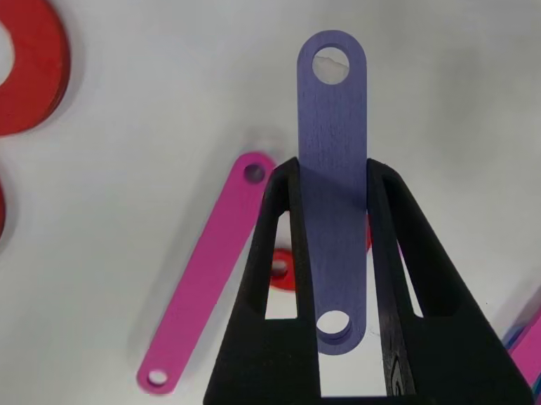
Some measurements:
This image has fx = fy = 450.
**Question:** What's the camera's distance to point (271, 314) (centimetres)? Round it.
**Answer:** 23 centimetres, roughly.

**Question:** Please report the distance between the lens and point (105, 318). I need it in centimetres. Round it.
**Answer:** 23 centimetres.

**Question:** Depth estimate for point (147, 34), please. I need it in centimetres. Round it.
**Answer:** 20 centimetres or so.

**Question:** camera to point (29, 127) distance pls
I need it in centimetres. Round it.
**Answer:** I'd say 21 centimetres.

